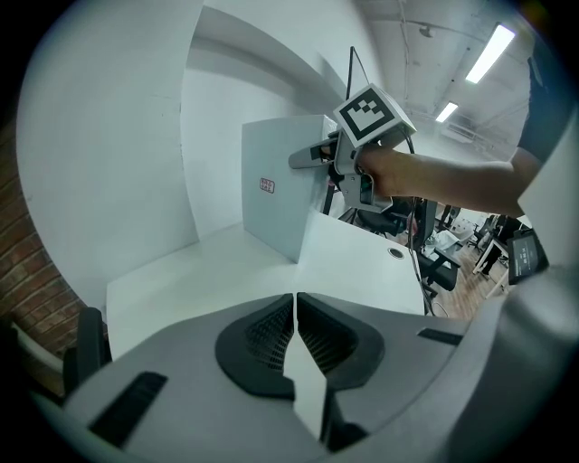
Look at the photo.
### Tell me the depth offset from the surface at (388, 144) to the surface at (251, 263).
by 170 mm

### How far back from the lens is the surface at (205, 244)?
About 359 mm from the camera.

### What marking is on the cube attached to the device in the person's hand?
It has a black and white square marker pattern, like a fiducial tag.

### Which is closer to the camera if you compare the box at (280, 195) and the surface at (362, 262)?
Should be the box at (280, 195).

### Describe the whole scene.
A wide-angle view shows a white table against a white wall, with a pale upright box standing on it. A person's arm reaches in from the right, holding a device with a marker cube next to the box. An office area with chairs and ceiling lights is visible in the background.

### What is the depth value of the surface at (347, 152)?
It's about 153 mm away.

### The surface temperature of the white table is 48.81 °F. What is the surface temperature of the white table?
48.81 °F

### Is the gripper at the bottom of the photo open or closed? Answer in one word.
Closed

